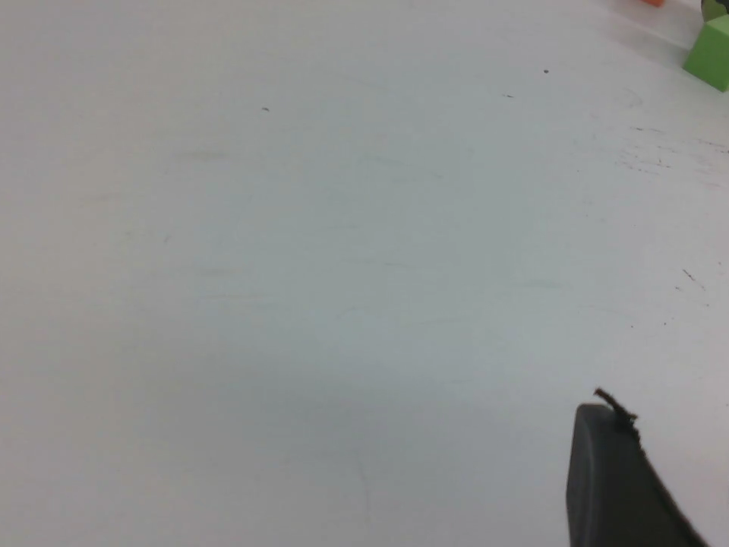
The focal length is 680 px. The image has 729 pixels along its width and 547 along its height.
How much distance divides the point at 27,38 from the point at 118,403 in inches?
9.11

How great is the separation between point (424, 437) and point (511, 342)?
5.9 centimetres

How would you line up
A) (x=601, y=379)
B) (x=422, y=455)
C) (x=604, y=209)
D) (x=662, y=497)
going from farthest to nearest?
(x=604, y=209)
(x=601, y=379)
(x=422, y=455)
(x=662, y=497)

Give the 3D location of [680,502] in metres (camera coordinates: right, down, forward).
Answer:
(0.107, 0.078, 0.226)

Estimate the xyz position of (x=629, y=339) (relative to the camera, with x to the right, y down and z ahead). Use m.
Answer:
(0.109, 0.027, 0.275)

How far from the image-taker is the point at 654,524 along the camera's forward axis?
76mm

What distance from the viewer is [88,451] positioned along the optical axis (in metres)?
0.212

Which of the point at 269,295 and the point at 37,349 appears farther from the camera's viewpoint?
the point at 269,295

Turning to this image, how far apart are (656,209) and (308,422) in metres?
0.218

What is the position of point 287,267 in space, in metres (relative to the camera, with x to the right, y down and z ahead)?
(-0.031, -0.003, 0.277)

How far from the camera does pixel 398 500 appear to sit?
0.700ft

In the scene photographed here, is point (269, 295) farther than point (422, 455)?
Yes

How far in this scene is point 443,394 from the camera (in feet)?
0.800

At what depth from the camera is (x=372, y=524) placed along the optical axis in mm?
207

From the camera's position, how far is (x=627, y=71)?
0.446m

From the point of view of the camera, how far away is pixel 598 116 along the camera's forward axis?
1.308ft

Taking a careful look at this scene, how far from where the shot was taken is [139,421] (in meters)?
0.222

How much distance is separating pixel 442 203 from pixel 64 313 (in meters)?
0.165

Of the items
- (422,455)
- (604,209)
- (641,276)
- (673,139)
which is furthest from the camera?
(673,139)

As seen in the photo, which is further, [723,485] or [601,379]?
[601,379]

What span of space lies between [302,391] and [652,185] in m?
0.230

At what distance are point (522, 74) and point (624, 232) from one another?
0.144m

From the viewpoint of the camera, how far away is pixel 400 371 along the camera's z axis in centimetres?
24.8
